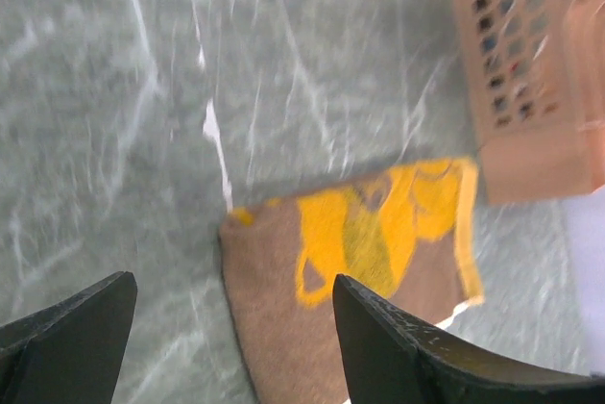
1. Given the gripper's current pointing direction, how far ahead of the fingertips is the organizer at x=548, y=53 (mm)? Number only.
289
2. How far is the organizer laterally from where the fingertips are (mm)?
279 to the right
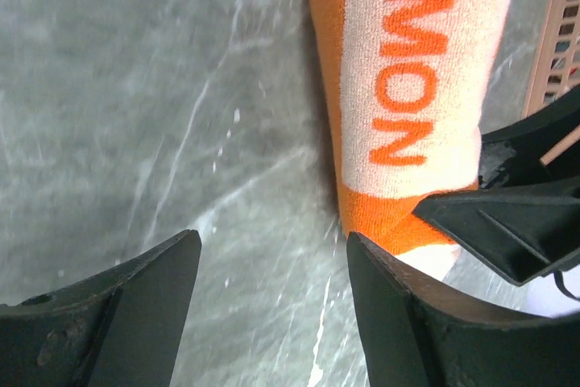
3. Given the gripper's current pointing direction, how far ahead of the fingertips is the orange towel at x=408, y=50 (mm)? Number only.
76
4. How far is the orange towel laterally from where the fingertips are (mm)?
63 to the right
